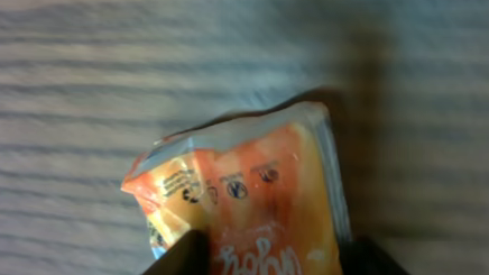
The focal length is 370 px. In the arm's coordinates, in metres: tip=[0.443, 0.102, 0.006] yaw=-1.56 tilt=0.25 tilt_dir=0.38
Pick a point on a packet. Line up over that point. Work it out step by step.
Packet: pixel (237, 180)
Spot straight below the gripper: (282, 252)
Error right in the picture ≈ -0.010 m
Error up in the picture ≈ 0.021 m
Picture right, in the arm's axes = (cos(yaw), sin(yaw)) = (cos(-1.56), sin(-1.56)) = (0.011, -1.000)
Picture up, in the arm's axes = (-sin(yaw), cos(yaw)) = (1.000, 0.011)
Move = error right × picture right + error up × picture up = -0.010 × (0.011, -1.000) + 0.021 × (1.000, 0.011) = (0.021, 0.010) m
Target = tip + move = (0.443, 0.102) + (0.021, 0.010) = (0.464, 0.112) m
Length of the move = √(0.021² + 0.010²) = 0.023 m
Lined up to begin with (within 0.02 m)? 0.023 ≥ 0.02, so no
